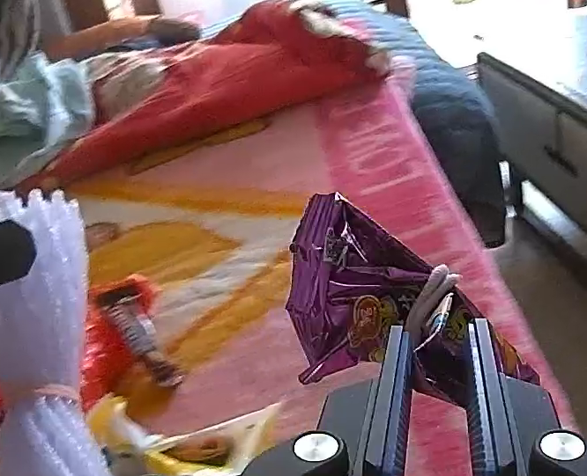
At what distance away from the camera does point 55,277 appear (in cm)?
17.1

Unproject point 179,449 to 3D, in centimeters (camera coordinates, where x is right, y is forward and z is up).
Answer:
(-6.0, 24.8, -10.1)

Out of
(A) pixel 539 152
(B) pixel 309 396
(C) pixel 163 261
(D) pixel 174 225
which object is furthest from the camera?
(A) pixel 539 152

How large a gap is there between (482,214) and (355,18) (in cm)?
55.2

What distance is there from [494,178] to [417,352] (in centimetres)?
69.9

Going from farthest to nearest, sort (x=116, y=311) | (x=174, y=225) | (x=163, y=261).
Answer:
(x=174, y=225) > (x=163, y=261) > (x=116, y=311)

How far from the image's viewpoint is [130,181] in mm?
558

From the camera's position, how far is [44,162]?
59.7cm

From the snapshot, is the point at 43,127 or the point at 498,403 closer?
the point at 498,403

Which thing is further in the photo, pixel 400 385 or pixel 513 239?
pixel 513 239

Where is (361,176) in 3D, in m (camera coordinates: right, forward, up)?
(0.054, 0.430, 0.049)

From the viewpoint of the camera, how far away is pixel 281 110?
58.4cm

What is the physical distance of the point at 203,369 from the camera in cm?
31.8

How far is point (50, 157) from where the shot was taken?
60.2cm

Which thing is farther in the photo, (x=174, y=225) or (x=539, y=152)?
(x=539, y=152)

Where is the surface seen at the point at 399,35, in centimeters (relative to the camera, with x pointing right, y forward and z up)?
(19.0, 97.1, 38.6)

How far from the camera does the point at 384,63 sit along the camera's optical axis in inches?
21.69

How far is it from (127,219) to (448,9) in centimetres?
259.7

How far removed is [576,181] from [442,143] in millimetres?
289

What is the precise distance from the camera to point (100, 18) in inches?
60.15

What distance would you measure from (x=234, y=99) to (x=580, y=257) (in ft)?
2.444

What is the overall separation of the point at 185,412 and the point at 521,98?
2.768 feet

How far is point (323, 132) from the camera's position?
514 millimetres
